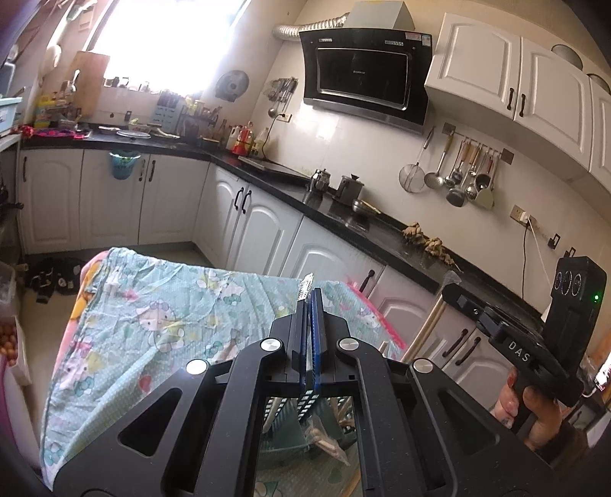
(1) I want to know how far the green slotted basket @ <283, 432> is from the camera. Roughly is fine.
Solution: ~23 cm
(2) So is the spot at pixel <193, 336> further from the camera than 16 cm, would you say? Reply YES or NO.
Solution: YES
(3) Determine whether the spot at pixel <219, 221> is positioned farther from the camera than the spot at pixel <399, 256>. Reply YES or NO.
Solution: YES
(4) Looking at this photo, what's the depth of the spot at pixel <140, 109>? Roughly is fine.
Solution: ~119 cm
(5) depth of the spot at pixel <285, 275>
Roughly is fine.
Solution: ~105 cm
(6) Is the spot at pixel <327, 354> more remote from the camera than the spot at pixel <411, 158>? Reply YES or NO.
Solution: NO
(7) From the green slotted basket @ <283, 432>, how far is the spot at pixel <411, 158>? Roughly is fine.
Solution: ~135 cm
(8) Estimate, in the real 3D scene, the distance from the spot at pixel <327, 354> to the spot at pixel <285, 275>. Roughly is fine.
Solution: ~99 cm
